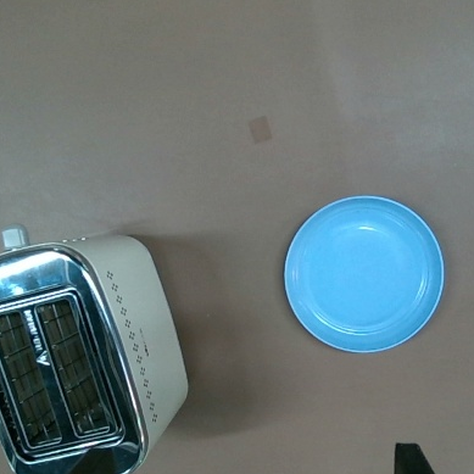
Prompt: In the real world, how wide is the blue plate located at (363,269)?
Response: 19.7 cm.

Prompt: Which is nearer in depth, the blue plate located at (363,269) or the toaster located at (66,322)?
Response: The toaster.

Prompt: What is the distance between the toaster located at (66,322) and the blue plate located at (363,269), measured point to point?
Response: 35.0 cm.

